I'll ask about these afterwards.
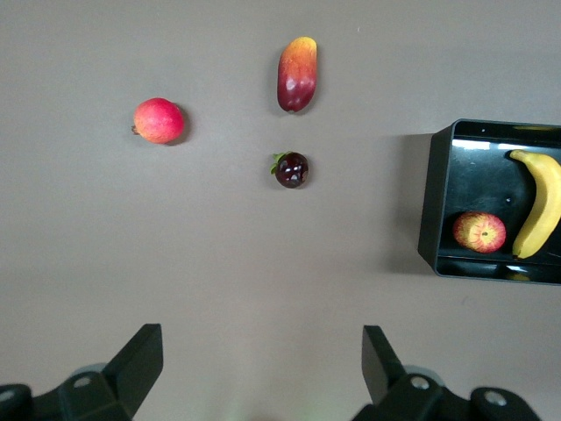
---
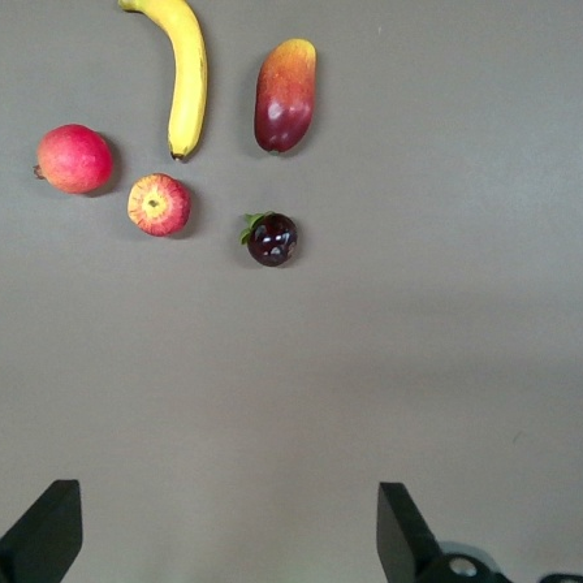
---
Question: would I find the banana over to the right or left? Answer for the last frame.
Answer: left

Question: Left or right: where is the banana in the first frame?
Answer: right

